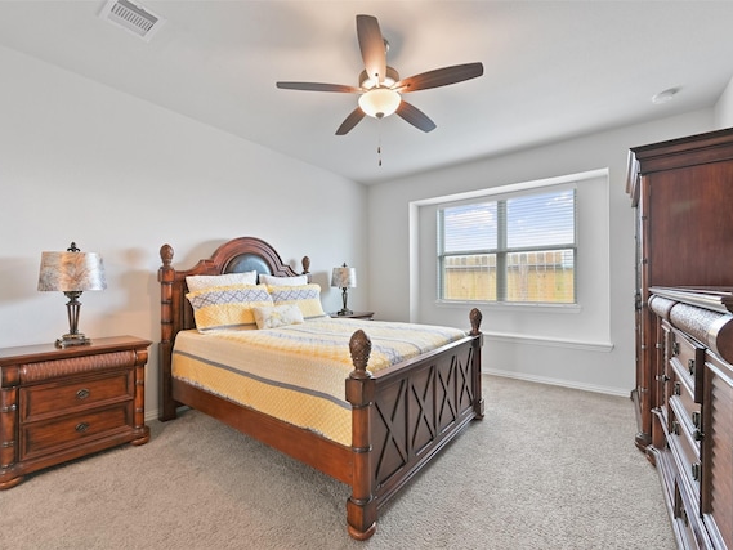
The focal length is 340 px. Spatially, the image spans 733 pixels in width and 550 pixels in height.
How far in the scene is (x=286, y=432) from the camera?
6.44 ft

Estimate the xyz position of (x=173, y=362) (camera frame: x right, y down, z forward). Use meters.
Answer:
(-1.65, 0.75, 2.97)

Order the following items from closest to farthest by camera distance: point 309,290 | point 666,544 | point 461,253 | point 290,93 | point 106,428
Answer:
point 666,544 < point 106,428 < point 290,93 < point 309,290 < point 461,253

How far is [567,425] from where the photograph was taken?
2.73m

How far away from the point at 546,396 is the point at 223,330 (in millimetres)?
3175

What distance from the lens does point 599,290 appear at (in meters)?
3.72

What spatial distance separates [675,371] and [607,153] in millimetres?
2810

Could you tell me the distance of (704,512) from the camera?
1.06m

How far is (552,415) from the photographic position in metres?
2.94

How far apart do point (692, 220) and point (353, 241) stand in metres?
3.92

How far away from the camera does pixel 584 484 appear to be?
195cm

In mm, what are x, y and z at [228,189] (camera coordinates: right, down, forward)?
(-1445, -893, 3629)

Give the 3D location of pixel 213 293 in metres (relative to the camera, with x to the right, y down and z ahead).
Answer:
(-1.33, 0.16, 3.00)

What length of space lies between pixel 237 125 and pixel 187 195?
0.85 m

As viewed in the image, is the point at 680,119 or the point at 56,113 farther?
the point at 680,119

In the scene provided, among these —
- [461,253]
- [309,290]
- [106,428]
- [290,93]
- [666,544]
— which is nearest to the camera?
[666,544]

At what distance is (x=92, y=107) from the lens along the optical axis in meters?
2.73

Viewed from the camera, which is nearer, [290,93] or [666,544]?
[666,544]

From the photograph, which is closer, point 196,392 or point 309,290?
point 196,392

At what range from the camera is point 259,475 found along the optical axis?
2.09 metres

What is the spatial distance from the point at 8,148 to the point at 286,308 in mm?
2211

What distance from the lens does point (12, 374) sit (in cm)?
200

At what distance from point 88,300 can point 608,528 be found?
3634mm
